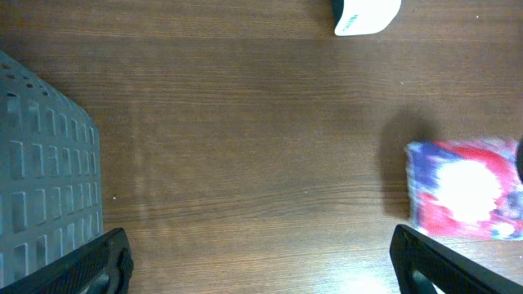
<question>Which way, and how far, should the hand shift sideways to be centered on the grey crate near [51, 220] (meters)? A rough figure will do.</question>
<answer>left: 0.18</answer>
<question>What forward advance puts the fingertips level with the grey crate near [51, 220] (meters)? A rough figure will do. Just the number.</question>
<answer>0.11</answer>
